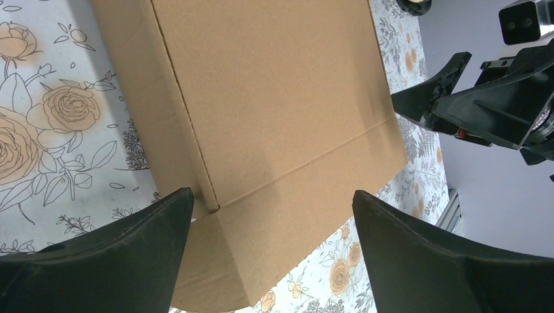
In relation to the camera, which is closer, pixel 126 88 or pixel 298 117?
pixel 126 88

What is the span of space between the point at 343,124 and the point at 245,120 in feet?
0.355

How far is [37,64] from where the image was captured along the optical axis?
15.0 centimetres

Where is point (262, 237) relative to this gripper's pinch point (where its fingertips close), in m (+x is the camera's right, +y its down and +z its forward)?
(-0.007, 0.027, 0.016)

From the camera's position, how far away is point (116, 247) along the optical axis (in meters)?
0.078

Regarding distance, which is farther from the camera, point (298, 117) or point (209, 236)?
point (298, 117)

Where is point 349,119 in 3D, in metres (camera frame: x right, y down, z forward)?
(0.064, -0.036, 0.251)

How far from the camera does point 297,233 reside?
186 mm

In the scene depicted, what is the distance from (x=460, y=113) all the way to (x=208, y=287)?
24.7cm

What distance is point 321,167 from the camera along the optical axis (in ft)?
0.700

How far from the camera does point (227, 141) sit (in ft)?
0.512

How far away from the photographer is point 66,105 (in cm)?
15.8

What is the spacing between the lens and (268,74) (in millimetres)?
185

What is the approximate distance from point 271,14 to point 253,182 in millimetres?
117

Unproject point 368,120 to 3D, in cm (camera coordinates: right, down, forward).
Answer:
(8.9, -3.9, 27.7)

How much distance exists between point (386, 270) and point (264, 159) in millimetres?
95

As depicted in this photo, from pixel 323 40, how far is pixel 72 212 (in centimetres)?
21.7

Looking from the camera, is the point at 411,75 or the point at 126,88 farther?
the point at 411,75

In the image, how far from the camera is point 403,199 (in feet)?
1.602

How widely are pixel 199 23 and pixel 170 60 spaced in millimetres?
30

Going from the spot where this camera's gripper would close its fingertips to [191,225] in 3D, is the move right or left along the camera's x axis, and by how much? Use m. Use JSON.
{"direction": "left", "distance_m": 0.045}

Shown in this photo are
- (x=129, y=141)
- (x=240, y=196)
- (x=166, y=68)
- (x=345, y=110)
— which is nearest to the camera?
(x=166, y=68)

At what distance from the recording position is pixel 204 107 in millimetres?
148

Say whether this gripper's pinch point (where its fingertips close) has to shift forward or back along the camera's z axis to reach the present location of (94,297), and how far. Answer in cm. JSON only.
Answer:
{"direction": "back", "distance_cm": 8.1}

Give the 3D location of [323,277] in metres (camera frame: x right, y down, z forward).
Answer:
(0.050, 0.132, 0.313)

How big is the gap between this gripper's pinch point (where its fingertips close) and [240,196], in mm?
22

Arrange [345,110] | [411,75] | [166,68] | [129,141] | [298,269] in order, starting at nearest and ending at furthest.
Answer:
[166,68] < [129,141] < [345,110] < [298,269] < [411,75]
